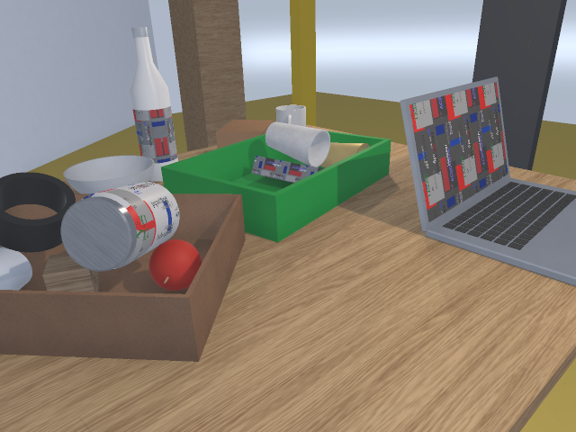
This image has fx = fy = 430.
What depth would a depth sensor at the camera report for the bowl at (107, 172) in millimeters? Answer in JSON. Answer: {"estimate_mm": 903}
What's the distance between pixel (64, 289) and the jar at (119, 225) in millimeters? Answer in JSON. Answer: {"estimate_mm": 142}
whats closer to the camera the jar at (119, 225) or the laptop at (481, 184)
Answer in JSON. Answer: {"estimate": "jar"}
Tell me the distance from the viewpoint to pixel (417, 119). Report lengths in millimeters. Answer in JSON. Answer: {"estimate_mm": 628}
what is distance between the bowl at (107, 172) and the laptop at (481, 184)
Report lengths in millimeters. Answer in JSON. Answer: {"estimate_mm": 731}
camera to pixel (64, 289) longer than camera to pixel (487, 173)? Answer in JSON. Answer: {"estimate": false}
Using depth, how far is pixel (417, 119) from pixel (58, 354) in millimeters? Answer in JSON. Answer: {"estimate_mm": 537}
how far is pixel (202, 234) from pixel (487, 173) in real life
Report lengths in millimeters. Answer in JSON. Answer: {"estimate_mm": 512}
